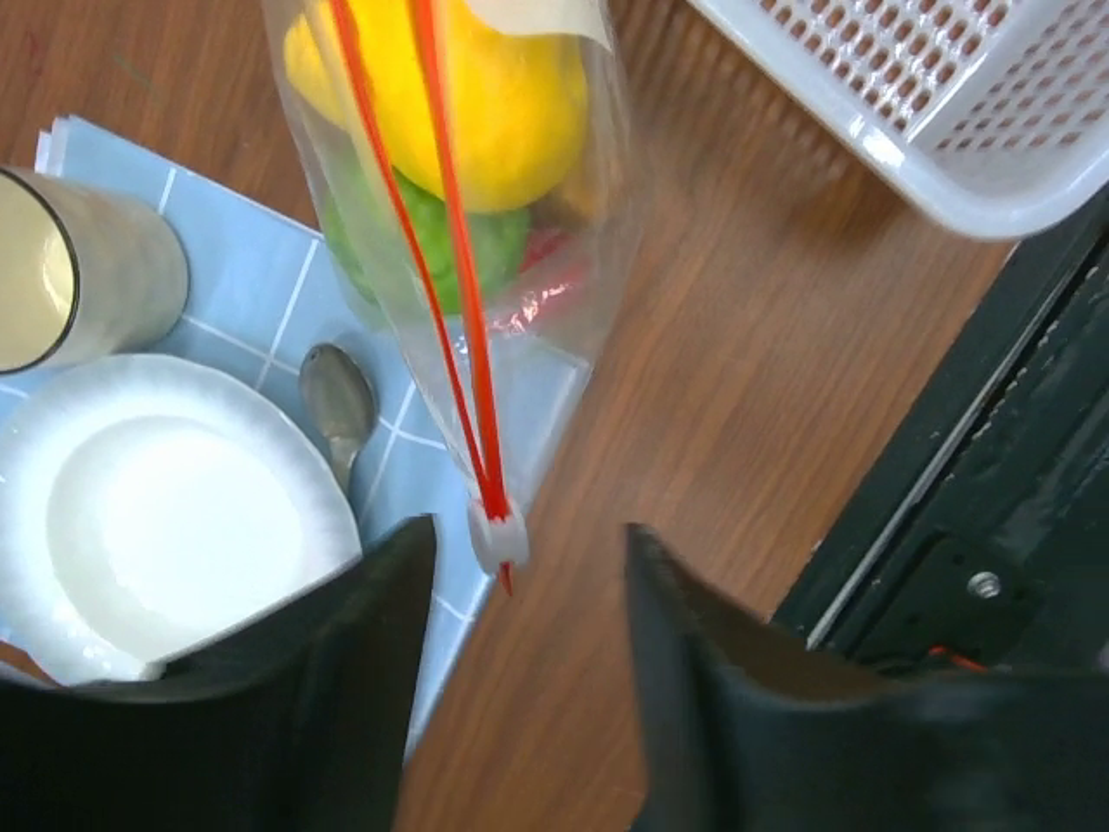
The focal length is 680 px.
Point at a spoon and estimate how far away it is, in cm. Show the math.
Pixel: (338, 399)
Edges: (314, 426), (374, 398)
Span in the image = sqrt((374 - 314)^2 + (426 - 398)^2) = 66 px
Physical span ≈ 3.5 cm
Distance from the camera = focal length * physical span / span in the image = 680 * 3.5 / 66 = 36.1 cm
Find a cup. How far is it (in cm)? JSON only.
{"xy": [78, 269], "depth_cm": 27.6}
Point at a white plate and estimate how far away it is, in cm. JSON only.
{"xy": [156, 520], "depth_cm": 37.5}
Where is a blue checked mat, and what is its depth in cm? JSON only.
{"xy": [260, 286], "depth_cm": 35.8}
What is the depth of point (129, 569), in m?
0.38
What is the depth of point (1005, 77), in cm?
30.6
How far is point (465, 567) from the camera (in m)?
0.38
